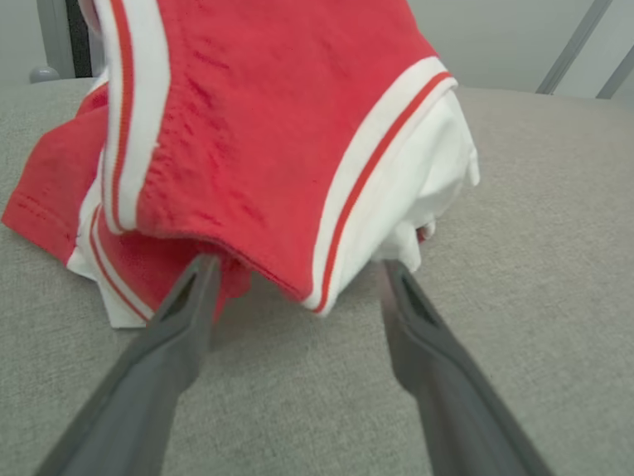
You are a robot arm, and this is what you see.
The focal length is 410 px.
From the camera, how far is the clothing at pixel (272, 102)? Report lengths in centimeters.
Depth: 13 cm.
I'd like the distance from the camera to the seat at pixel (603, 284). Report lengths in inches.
It's roughly 10 in from the lens.
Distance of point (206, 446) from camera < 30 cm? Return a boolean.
true
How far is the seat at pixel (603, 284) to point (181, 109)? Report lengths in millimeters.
I get 263 mm.
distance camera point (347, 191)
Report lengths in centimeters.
Estimated at 13 cm.
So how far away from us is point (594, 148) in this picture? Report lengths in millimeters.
Approximately 409 mm.
